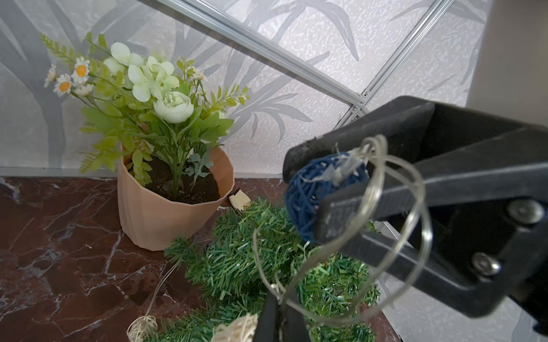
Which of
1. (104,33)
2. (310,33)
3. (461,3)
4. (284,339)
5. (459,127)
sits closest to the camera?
(284,339)

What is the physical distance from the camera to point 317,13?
518 millimetres

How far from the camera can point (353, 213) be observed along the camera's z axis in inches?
2.60

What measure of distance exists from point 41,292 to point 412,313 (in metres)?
0.926

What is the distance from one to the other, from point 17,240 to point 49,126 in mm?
195

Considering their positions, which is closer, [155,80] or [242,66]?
[155,80]

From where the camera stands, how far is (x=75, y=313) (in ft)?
1.089

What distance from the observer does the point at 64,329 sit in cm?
31.5

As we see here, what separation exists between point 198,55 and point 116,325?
0.479m

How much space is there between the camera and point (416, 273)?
0.252 ft

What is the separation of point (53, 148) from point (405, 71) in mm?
973

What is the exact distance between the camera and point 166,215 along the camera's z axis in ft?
1.161

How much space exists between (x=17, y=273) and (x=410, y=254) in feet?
1.685

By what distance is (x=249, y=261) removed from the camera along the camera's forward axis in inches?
9.50

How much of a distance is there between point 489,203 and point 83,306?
496 mm

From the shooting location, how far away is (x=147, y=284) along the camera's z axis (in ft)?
1.331

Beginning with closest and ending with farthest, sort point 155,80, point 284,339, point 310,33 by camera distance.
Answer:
point 284,339
point 155,80
point 310,33

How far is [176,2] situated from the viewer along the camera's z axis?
0.356 m

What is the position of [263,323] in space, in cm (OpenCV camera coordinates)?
(-0.4, 4.7, 7.1)

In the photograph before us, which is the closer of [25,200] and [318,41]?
[25,200]

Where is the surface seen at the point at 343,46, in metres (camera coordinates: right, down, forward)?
(0.197, -0.330, 0.623)

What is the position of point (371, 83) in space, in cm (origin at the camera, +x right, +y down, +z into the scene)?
(35.5, -29.7, 79.7)

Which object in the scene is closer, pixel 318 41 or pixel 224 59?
pixel 224 59
